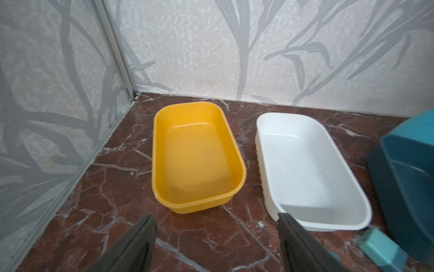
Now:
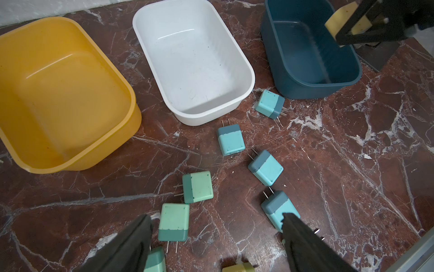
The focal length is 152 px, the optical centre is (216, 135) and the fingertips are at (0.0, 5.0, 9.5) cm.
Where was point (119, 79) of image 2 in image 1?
[235, 155]
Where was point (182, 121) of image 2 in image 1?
[271, 214]
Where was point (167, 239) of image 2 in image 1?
out of view
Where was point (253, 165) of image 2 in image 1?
out of view
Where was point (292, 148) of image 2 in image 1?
out of view
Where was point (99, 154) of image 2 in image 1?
[196, 208]
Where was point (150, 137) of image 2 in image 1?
[236, 213]
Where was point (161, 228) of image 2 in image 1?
out of view
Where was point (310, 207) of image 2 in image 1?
out of view
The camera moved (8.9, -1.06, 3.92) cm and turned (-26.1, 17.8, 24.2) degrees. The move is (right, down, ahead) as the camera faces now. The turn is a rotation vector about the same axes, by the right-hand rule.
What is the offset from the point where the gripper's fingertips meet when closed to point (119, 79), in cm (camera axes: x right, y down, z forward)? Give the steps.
In image 1: (235, 155)
Lens distortion: small
With the camera's turn undone = (235, 155) rotated by (26.1, -17.8, -24.2) degrees = (179, 85)
Shift in x = 179 − 119 = 60 px
Pixels from centre = 179 − 216 = -37 px
Depth = (focal length × move right − pixels from centre × move ahead) / shift = (152 × 8.9 − (-37) × 3.92) / 60 = (1352.8 − (-145.04)) / 60 = 1497.84 / 60 = 25.0 cm
Right of the camera ≈ -15.9 cm
Down from the camera ≈ -8.5 cm
Offset = (right, down, depth) − fingertips = (-15.9, -8.5, 25.0) − (0.0, 5.0, 9.5) = (-15.9, -13.5, 15.5) cm
Between the fingers? no
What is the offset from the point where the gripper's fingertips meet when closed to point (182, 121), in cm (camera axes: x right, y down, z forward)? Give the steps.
In image 1: (271, 214)
Lens distortion: small
With the camera's turn undone = (271, 214) rotated by (26.1, -17.8, -24.2) degrees = (229, 122)
Shift in x = 229 − 182 = 47 px
Pixels from centre = 229 − 216 = 13 px
Depth = (focal length × move right − pixels from centre × move ahead) / shift = (152 × 8.9 − 13 × 3.92) / 47 = (1352.8 − 50.96) / 47 = 1301.84 / 47 = 27.7 cm
Right of the camera ≈ -6.1 cm
Down from the camera ≈ -2.4 cm
Offset = (right, down, depth) − fingertips = (-6.1, -2.4, 27.7) − (0.0, 5.0, 9.5) = (-6.1, -7.4, 18.2) cm
Between the fingers? no
